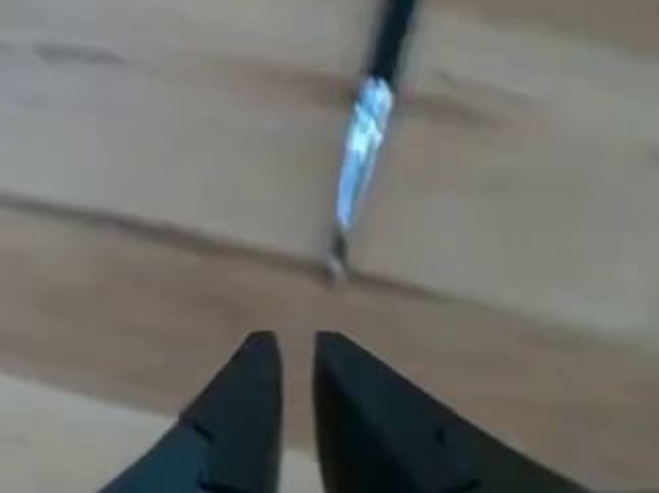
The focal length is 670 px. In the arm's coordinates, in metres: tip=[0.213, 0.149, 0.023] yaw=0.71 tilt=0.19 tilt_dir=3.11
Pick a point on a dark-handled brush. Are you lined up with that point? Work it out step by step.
Dark-handled brush: at (376, 99)
Where the gripper would land: (313, 286)
Offset right in the picture ≈ 0.012 m
Offset up in the picture ≈ 0.040 m
Picture right, in the arm's axes = (cos(yaw), sin(yaw)) = (cos(0.71), sin(0.71)) = (0.758, 0.652)
Picture up, in the arm's axes = (-sin(yaw), cos(yaw)) = (-0.652, 0.758)
Move = offset right × picture right + offset up × picture up = 0.012 × (0.758, 0.652) + 0.040 × (-0.652, 0.758) = (-0.017, 0.038) m
Target = tip + move = (0.213, 0.149) + (-0.017, 0.038) = (0.196, 0.187) m
Distance to move = √((-0.017)² + 0.038²) = 0.042 m
Lined up (within 0.02 m)? 0.042 ≥ 0.02, so no
